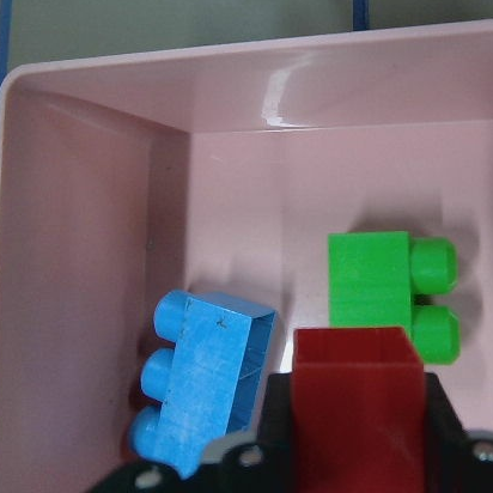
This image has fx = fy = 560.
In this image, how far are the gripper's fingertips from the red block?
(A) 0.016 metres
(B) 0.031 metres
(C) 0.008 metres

(B) 0.031 metres

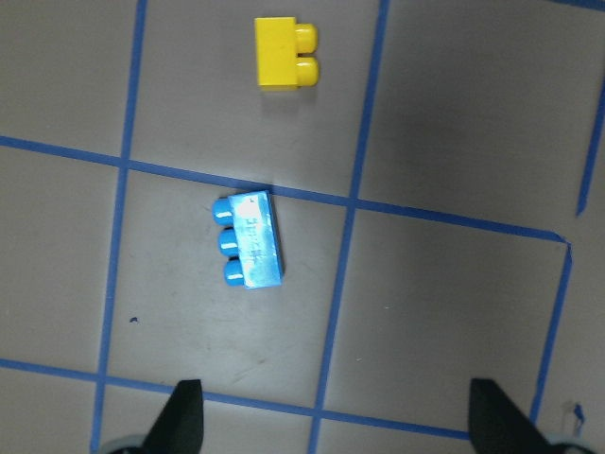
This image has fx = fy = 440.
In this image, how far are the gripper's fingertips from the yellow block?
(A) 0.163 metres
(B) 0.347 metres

(B) 0.347 metres

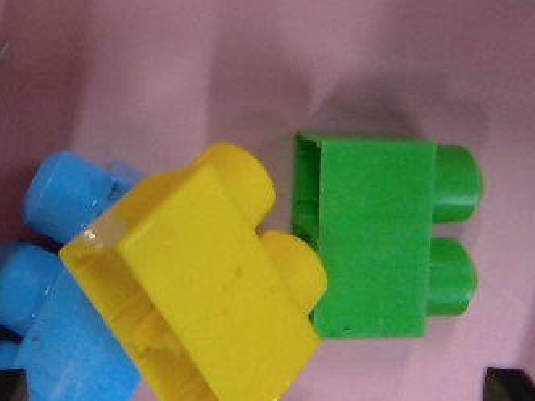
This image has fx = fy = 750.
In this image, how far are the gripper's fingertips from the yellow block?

0.025 metres.

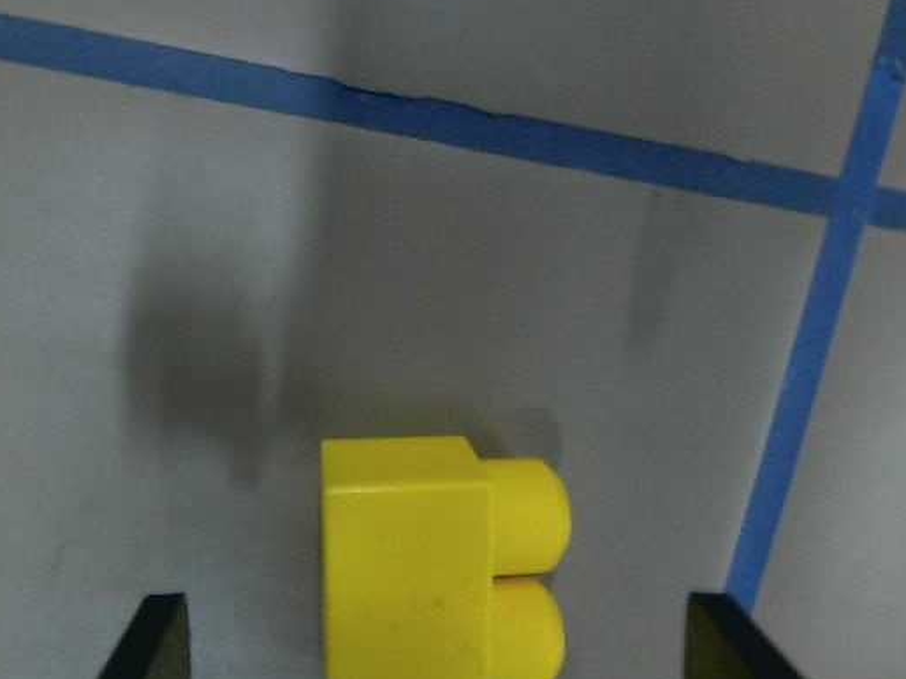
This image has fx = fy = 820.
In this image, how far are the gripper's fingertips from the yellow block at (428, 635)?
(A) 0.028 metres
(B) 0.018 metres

(A) 0.028 metres

